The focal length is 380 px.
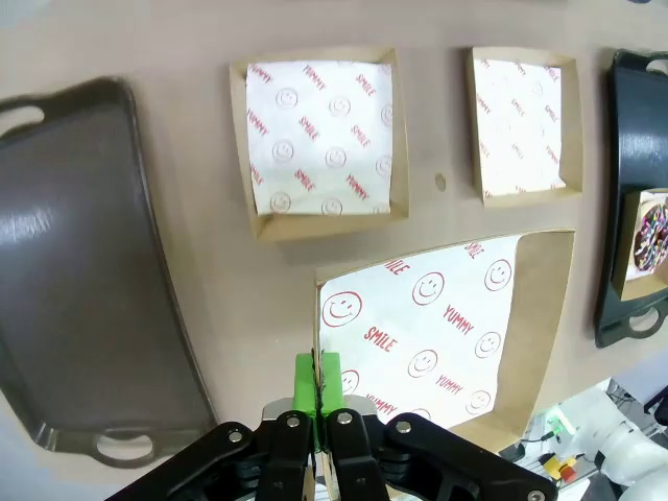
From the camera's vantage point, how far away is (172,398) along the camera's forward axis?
0.368 meters

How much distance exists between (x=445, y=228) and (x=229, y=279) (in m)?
0.212

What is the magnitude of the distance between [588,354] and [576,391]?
0.244 feet

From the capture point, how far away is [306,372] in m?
0.129

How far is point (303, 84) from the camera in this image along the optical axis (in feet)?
0.953

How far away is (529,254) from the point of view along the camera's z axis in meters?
0.162

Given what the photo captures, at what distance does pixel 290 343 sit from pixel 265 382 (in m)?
0.055

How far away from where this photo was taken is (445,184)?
0.344m

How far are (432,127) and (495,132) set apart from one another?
6.6 cm

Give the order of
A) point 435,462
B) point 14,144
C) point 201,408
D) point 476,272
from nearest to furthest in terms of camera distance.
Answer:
1. point 435,462
2. point 476,272
3. point 14,144
4. point 201,408

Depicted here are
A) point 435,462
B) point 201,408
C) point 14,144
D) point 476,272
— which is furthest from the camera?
point 201,408

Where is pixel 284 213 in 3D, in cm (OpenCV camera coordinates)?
(-3.7, -3.9, 32.5)

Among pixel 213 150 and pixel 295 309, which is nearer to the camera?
pixel 213 150

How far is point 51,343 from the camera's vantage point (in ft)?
1.075

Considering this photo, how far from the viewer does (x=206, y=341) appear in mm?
357

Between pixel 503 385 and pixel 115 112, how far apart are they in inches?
13.86

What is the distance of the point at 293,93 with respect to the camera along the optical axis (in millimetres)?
293

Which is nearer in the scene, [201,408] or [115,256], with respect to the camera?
[115,256]

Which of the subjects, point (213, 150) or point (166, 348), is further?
point (166, 348)

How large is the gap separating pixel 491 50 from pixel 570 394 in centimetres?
50.5

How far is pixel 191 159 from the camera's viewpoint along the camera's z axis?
0.988ft

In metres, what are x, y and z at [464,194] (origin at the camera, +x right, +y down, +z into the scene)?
(0.135, -0.062, 0.350)

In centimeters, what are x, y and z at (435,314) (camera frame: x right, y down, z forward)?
(4.4, 2.3, 14.8)
